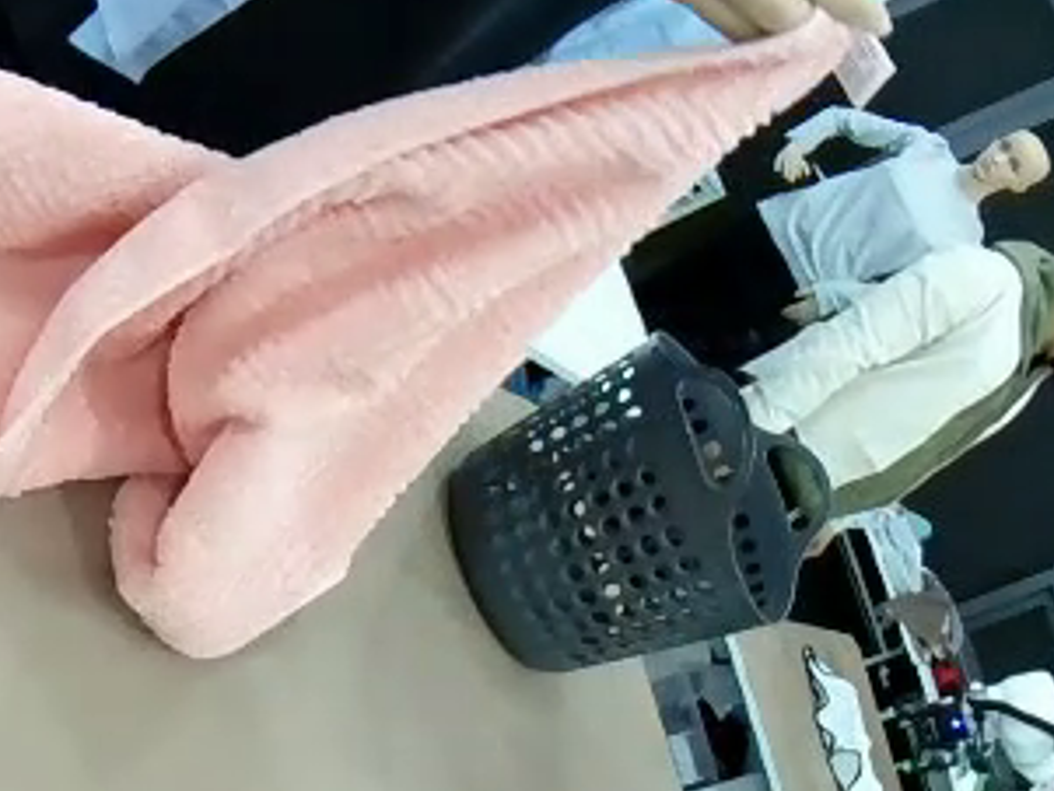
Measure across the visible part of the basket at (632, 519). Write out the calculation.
Physical size ~ 21.0 cm
Edge pixels: (560, 395), (711, 635)
Apparent size = sqrt((711 - 560)**2 + (635 - 395)**2) = 284 px
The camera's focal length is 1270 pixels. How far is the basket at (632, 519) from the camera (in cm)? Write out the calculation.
Depth = focal length * physical size / apparent size = 1270 * 21.0 / 284 = 93.9 cm
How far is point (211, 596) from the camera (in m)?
0.582
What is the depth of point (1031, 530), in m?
4.345
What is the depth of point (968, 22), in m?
4.514
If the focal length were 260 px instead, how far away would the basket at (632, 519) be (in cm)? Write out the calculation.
Depth = focal length * physical size / apparent size = 260 * 21.0 / 284 = 19.2 cm
